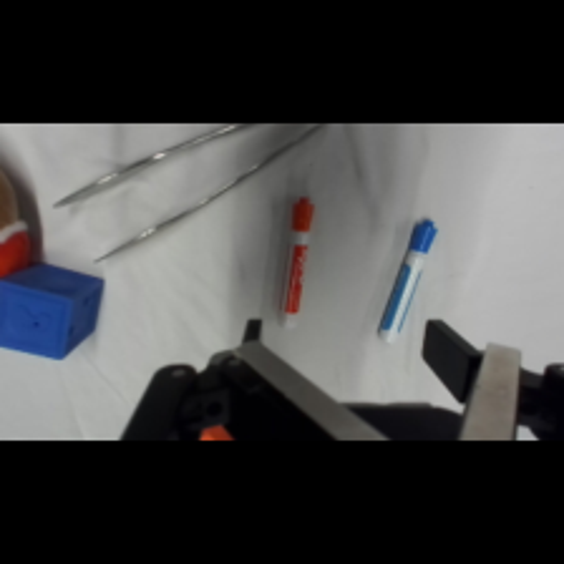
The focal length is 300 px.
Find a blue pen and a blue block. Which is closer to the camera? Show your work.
Blue pen: at (424, 235), depth ≈ 27.5 cm
Blue block: at (46, 310), depth ≈ 23.4 cm
Depths: 23.4 < 27.5
Answer: blue block
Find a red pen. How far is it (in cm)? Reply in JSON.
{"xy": [303, 210], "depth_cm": 25.9}
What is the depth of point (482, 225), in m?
0.290
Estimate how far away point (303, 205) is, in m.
0.259
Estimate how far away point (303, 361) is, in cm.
31.5
